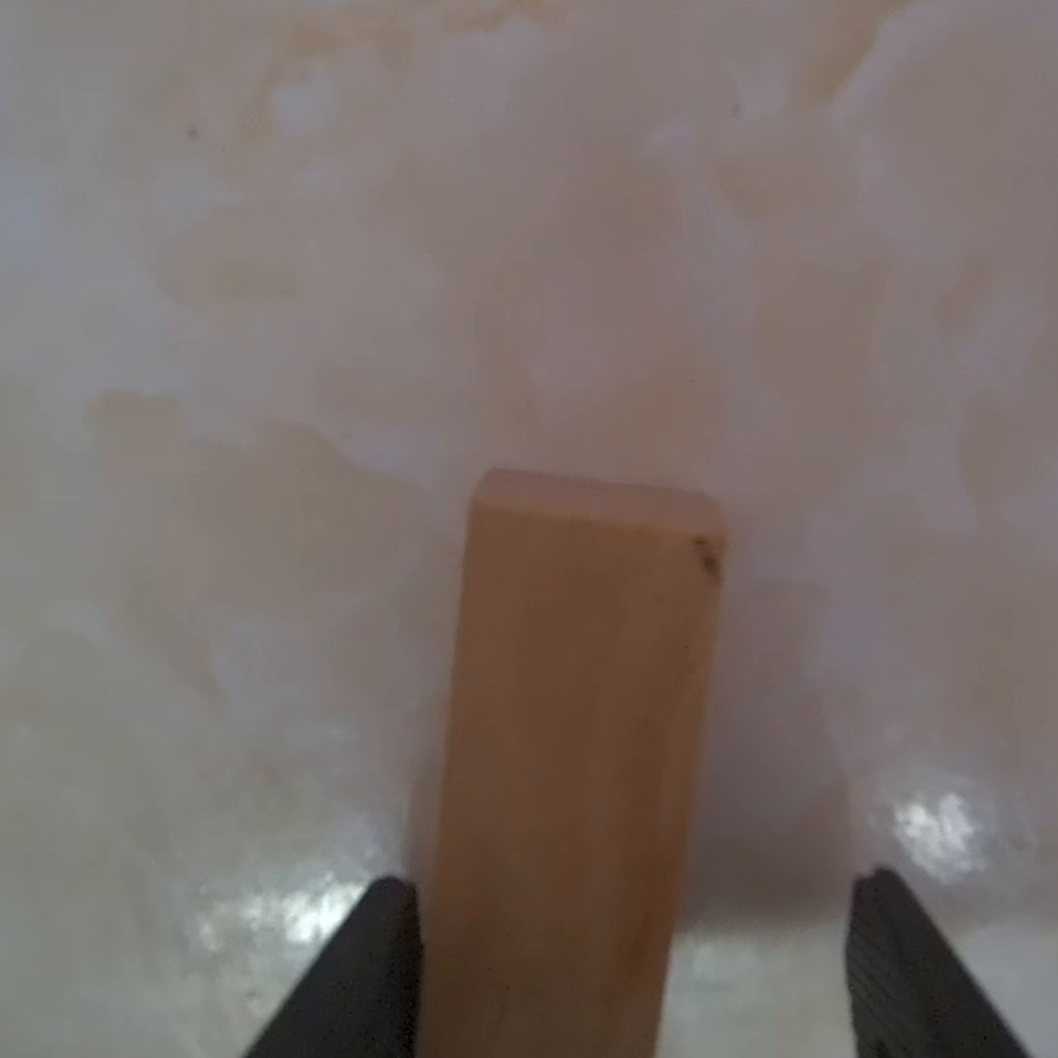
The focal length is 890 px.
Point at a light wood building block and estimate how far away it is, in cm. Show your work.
Pixel: (593, 565)
Edge pixels: (435, 838), (683, 870)
Span in pixels = sqrt((683 - 435)**2 + (870 - 838)**2) = 250 px
Physical span ~ 2.4 cm
Depth = focal length * physical span / span in pixels = 890 * 2.4 / 250 = 8.5 cm
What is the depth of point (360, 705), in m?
0.10
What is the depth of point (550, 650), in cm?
8.2
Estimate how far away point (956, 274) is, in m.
0.09
